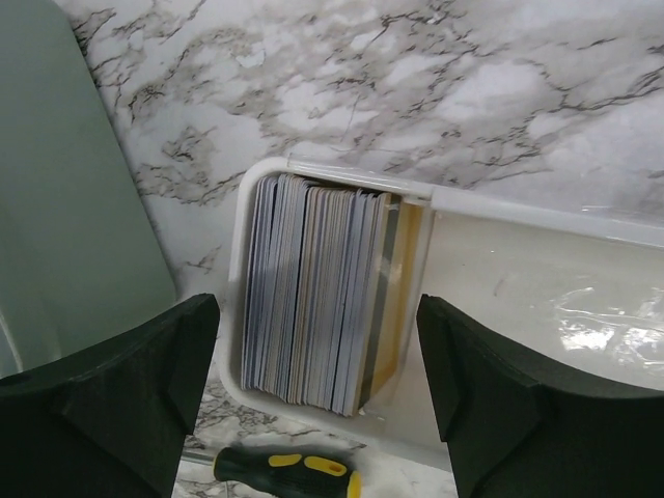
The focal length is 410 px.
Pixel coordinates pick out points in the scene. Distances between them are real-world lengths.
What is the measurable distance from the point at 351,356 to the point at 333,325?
0.01 m

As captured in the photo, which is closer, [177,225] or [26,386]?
[26,386]

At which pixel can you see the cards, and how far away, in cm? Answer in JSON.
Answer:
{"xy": [311, 296], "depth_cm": 14.8}

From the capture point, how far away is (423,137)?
18.6 centimetres

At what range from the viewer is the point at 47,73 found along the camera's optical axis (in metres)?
0.19

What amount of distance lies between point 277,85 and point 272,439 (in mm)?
193

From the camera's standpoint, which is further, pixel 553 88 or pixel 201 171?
pixel 201 171

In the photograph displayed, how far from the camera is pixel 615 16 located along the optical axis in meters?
0.16

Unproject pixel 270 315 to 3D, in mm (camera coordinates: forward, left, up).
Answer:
(153, 25, -23)

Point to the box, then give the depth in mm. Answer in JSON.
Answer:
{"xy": [61, 206], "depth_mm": 169}

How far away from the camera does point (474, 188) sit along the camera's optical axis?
0.603ft

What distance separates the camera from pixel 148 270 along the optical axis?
21.1cm

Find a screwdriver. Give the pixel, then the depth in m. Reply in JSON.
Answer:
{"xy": [285, 472], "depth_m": 0.211}

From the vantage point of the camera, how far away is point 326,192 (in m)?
0.14

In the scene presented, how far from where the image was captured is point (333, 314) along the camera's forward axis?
148 mm

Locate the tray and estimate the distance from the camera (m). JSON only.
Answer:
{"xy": [540, 213], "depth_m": 0.120}

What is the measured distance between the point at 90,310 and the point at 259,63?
13.9 cm

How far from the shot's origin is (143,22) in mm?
216

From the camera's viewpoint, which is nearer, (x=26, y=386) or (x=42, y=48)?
(x=26, y=386)

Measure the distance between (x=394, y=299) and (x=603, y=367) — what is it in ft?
0.33

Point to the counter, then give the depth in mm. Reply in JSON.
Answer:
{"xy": [467, 93], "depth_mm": 179}

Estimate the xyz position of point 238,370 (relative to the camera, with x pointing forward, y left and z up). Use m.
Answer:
(0.161, 0.039, -0.046)
